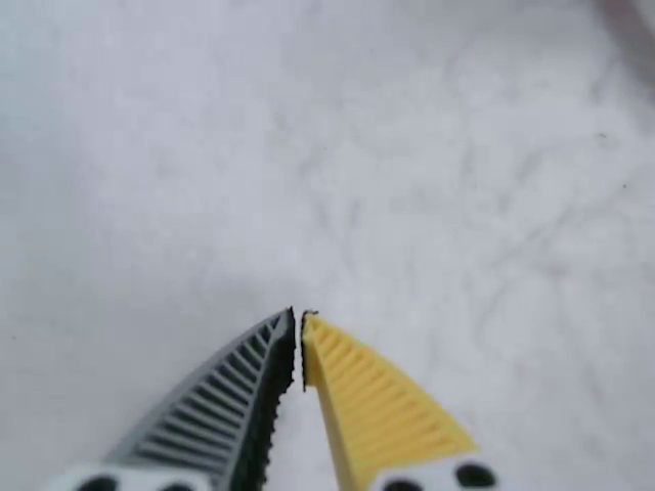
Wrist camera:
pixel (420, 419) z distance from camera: 0.092m
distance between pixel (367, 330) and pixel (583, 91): 0.114m
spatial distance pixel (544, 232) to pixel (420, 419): 0.092m
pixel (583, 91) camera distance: 0.163m
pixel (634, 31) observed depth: 0.167m
